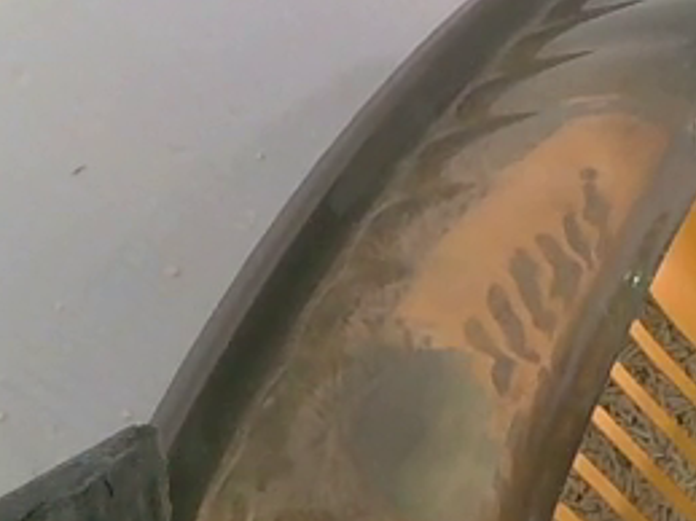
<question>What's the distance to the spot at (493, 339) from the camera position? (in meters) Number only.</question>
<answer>0.147</answer>
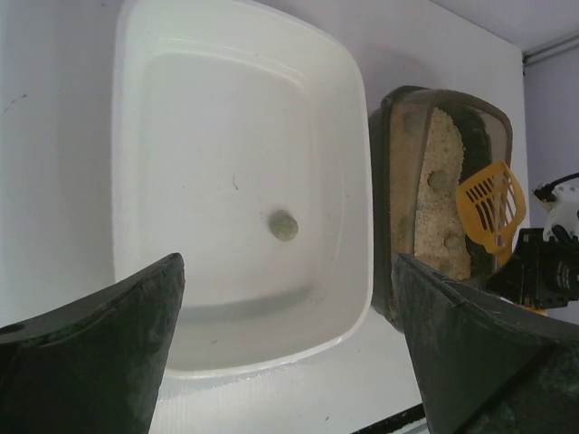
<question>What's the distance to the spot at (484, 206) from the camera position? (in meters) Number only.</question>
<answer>0.511</answer>
